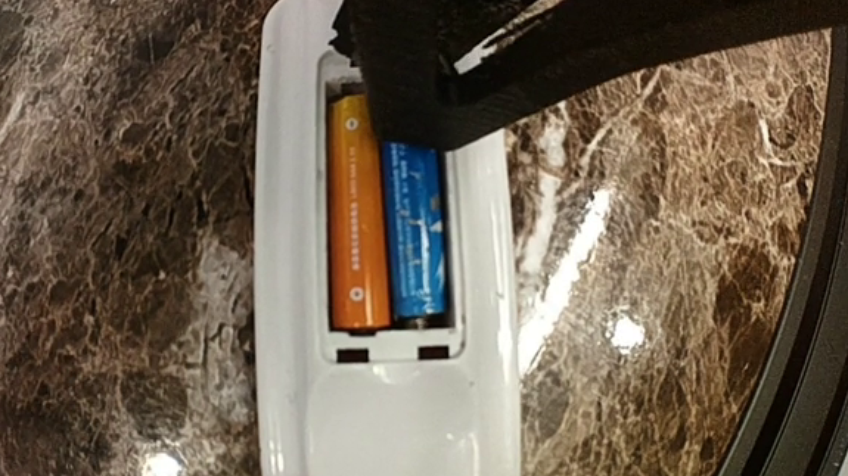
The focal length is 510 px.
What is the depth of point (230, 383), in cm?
9.9
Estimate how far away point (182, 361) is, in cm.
9.9
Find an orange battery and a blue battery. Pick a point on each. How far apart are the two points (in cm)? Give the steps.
Orange battery: at (356, 192), depth ≈ 8.8 cm
Blue battery: at (412, 167), depth ≈ 8.8 cm
Difference in the image plane ≈ 1.1 cm
Depth difference = 8.8 - 8.8 = 0.0 cm
Straight-line distance = √(difference in the image plane² + depth difference²) = √(1.1² + 0.0²) = 1.1 cm
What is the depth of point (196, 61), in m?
0.109
